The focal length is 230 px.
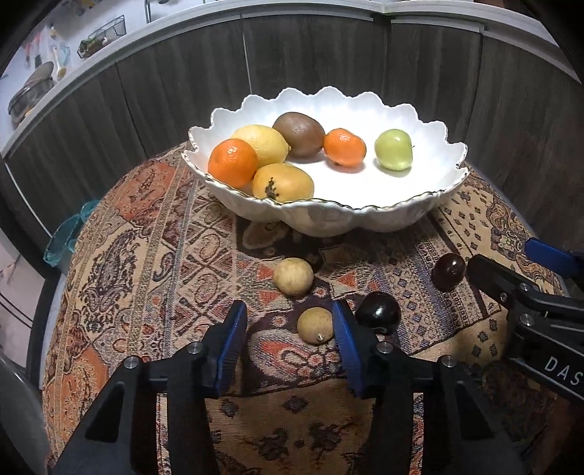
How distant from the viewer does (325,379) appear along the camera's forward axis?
4.51 inches

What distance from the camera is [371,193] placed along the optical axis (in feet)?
0.688

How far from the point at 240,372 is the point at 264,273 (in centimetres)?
7.4

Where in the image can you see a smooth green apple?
[393,149]

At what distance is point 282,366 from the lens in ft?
0.401

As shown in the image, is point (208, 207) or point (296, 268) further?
point (208, 207)

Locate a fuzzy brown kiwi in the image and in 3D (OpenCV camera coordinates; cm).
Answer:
[298,135], at (1.0, -12.1, 22.0)

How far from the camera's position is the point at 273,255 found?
0.176m

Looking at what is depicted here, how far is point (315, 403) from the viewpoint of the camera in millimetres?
105

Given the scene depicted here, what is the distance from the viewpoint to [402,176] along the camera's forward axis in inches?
8.74

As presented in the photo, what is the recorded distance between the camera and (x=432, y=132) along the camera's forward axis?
20.2cm

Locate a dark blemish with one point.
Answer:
(271,191)

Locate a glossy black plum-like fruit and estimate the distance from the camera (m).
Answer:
(379, 313), 0.118 m

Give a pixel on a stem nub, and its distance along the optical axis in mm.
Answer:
(321,337), 119 mm

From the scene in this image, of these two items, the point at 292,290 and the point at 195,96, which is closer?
the point at 292,290

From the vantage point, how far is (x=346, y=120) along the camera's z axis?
284mm

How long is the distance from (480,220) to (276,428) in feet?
0.888

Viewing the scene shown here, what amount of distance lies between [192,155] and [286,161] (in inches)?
4.56

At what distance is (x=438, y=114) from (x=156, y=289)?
65.2 centimetres

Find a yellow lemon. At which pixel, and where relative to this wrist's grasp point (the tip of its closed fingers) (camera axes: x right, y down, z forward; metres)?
(264, 143), offset (-0.024, -0.135, 0.068)

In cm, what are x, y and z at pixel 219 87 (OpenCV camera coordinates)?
(-20.7, -48.0, 52.4)

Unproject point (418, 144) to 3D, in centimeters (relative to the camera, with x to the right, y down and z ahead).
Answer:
(15.8, -12.8, 22.1)

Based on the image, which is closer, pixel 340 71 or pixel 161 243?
pixel 161 243
